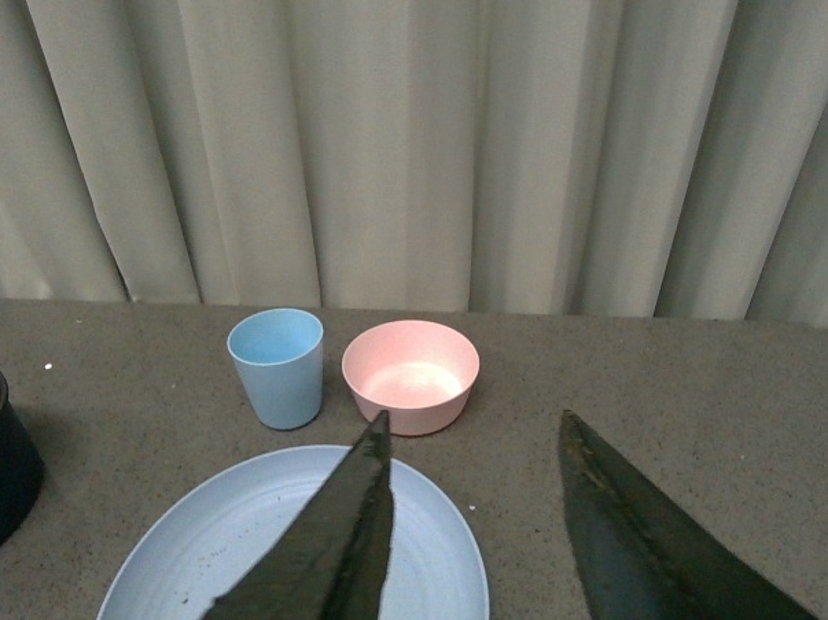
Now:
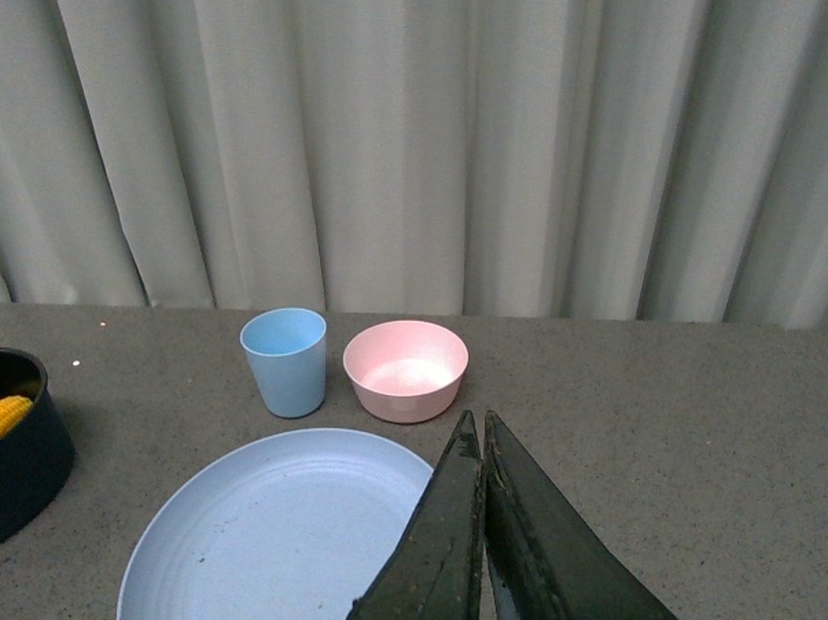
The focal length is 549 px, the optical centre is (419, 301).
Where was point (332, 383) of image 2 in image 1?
[330, 389]
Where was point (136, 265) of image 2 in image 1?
[115, 258]
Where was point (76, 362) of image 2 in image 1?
[48, 365]
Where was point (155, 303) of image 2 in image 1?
[136, 298]
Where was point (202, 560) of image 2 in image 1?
[186, 601]
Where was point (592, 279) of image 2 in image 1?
[608, 273]
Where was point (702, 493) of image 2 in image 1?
[740, 516]
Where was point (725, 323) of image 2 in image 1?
[750, 320]
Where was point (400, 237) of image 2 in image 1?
[402, 229]
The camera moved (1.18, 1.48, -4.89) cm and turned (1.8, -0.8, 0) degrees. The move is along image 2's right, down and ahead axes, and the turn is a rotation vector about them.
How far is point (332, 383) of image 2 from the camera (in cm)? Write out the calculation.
In image 1: (330, 389)
Lens distortion: small
Corrected for the turn = (330, 389) rotated by (-1.8, 0.8, 0) degrees = (337, 407)
Disparity in y = 407 - 383 = 24 px
Pixels from centre = 407 - 301 = 106 px
Depth = (focal length * move down - pixels from centre * move ahead) / disparity = (549 * 1.48 - 106 * (-4.89)) / 24 = (812.52 - (-518.34)) / 24 = 1330.86 / 24 = 55.5 cm
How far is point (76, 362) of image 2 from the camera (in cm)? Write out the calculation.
In image 1: (48, 365)
Lens distortion: small
Corrected for the turn = (48, 365) rotated by (-1.8, 0.8, 0) degrees = (58, 382)
Disparity in y = 382 - 362 = 20 px
Pixels from centre = 382 - 301 = 81 px
Depth = (focal length * move down - pixels from centre * move ahead) / disparity = (549 * 1.48 - 81 * (-4.89)) / 20 = (812.52 - (-396.09)) / 20 = 1208.61 / 20 = 60.4 cm
